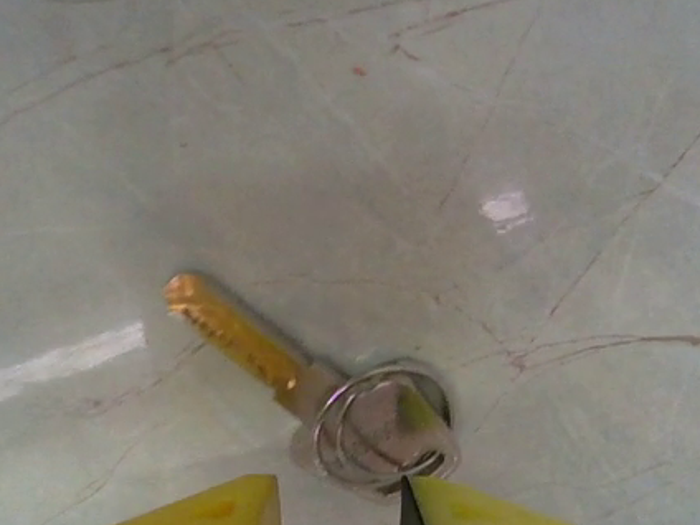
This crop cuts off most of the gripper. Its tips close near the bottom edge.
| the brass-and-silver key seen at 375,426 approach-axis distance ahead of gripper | 0.01 m |
